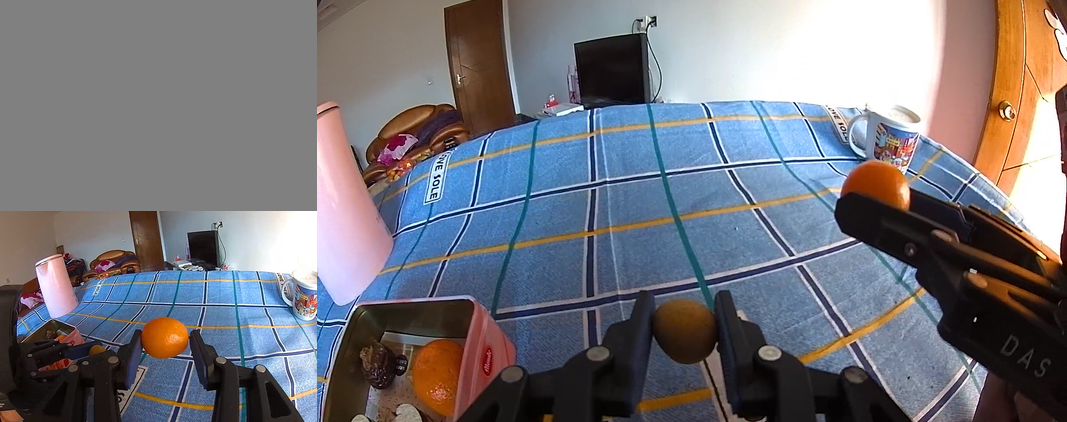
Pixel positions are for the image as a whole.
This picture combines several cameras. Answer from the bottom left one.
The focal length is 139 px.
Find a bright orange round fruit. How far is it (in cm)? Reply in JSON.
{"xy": [165, 337], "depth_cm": 10.1}
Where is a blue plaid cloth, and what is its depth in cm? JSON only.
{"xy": [243, 345], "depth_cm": 19.1}
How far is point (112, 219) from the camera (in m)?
3.58
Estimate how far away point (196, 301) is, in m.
0.34
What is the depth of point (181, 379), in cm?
16.4
